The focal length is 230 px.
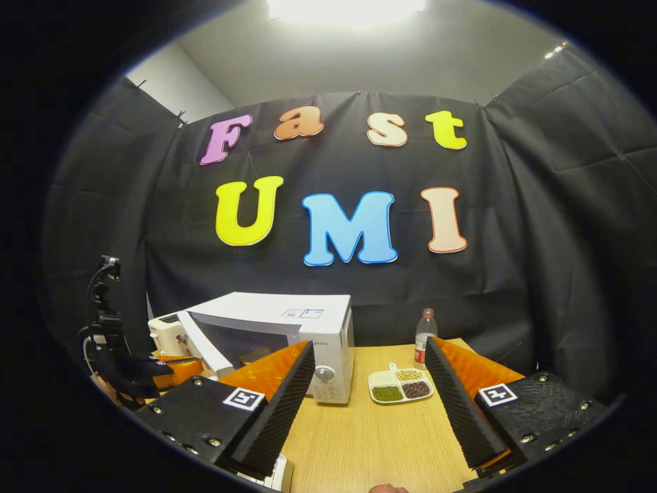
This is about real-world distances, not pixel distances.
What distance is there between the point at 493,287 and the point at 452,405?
83.7 centimetres

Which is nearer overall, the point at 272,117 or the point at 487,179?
the point at 487,179

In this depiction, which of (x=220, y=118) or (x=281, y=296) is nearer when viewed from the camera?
(x=281, y=296)

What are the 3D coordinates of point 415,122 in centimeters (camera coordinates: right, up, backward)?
(37.2, 66.1, -80.3)

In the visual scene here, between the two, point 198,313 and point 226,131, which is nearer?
point 198,313

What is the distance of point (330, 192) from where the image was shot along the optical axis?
809 mm

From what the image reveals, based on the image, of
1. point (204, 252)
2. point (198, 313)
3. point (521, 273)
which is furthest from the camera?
point (204, 252)

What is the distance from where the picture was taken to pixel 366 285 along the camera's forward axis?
0.761 m

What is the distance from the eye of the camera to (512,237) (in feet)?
2.098

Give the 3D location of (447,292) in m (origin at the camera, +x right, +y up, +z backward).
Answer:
(0.438, -0.198, -0.713)

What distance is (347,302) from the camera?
57.6cm

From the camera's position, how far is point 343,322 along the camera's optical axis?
43.0cm

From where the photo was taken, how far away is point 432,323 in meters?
0.510

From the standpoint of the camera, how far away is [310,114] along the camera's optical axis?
85.5 cm

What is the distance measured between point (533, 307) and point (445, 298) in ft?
1.290

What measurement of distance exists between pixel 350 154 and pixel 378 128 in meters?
0.205

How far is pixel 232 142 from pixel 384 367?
3.997ft

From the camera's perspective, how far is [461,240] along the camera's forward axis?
727 millimetres

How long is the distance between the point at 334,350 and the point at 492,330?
2.361ft

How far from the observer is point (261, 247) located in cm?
81.7

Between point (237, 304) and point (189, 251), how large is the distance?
0.506 meters

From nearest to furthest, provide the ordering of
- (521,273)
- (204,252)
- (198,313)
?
(198,313) → (521,273) → (204,252)

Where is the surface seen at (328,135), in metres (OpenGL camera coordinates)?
(-0.018, 0.537, -0.834)
